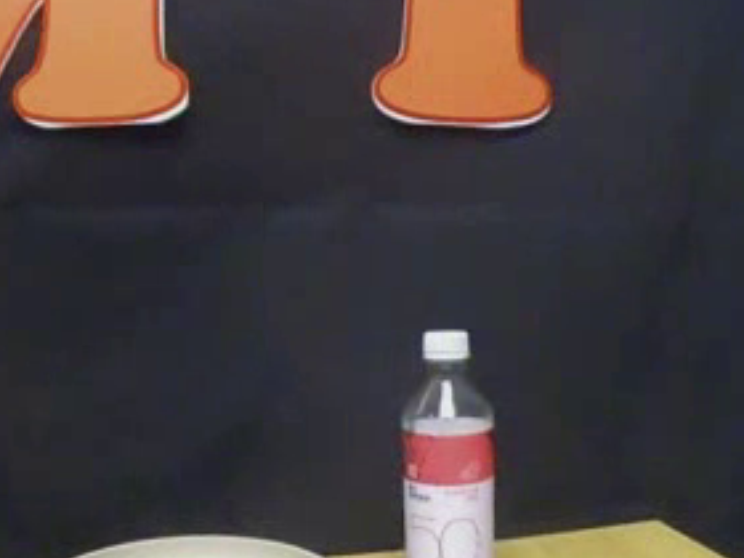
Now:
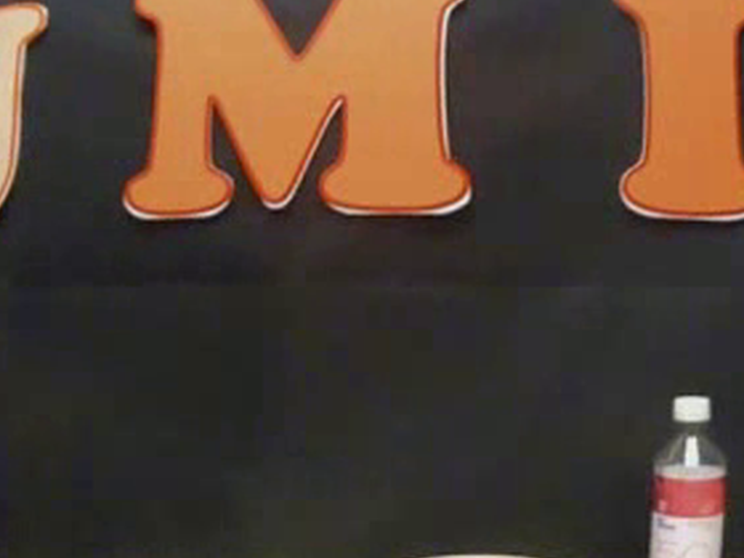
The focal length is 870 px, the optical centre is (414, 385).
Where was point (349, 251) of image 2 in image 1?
[51, 174]
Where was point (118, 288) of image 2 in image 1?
out of view
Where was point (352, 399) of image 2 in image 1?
[47, 352]
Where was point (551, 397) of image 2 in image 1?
[285, 342]
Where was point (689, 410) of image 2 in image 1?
[442, 347]
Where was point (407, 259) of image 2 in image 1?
[121, 182]
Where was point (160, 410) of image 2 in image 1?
out of view
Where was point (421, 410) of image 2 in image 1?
[128, 362]
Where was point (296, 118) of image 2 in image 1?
out of view
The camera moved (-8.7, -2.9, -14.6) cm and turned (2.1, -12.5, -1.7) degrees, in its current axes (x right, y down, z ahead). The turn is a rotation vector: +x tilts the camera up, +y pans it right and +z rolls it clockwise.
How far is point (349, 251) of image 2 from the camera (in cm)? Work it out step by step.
In image 1: (51, 174)
Lens distortion: too large to triangulate
Depth ≈ 86.1 cm
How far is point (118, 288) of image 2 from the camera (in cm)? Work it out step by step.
In image 1: out of view, so can't triangulate
Depth ≈ 86.9 cm
